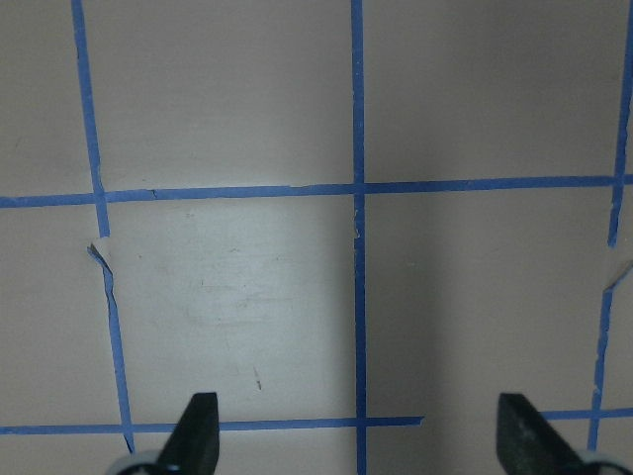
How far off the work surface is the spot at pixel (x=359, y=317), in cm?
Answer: 0.0 centimetres
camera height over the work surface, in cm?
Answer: 42.8 centimetres
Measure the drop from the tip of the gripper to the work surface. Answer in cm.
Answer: 28.3 centimetres
